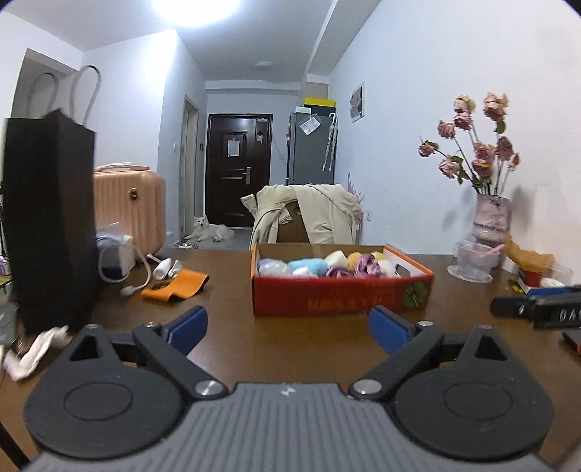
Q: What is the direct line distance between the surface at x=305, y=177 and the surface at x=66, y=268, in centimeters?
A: 302.4 centimeters.
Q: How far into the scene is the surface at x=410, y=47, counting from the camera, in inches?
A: 46.9 inches.
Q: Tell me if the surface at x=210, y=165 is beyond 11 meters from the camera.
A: Nope.
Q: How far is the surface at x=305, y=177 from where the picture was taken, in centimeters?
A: 314.8 centimeters.
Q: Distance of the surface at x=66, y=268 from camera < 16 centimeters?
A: Nope.
